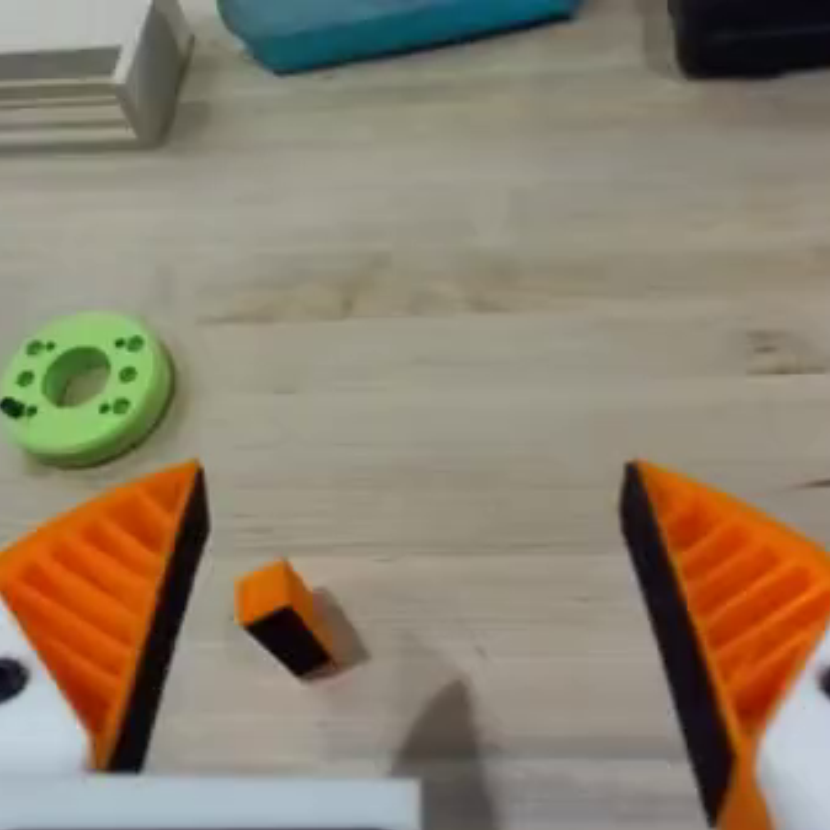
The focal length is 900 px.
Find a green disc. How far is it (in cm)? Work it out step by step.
Pixel: (87, 378)
Edge pixels: (25, 449), (147, 327)
Size in pixels = sqrt((147 - 25)^2 + (449 - 327)^2) = 173 px
Real size ≈ 8.8 cm
Distance = focal length * real size / size in pixels = 900 * 8.8 / 173 = 45.8 cm
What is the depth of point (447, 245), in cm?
50.8
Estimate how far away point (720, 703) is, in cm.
14.9
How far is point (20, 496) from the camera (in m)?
0.47
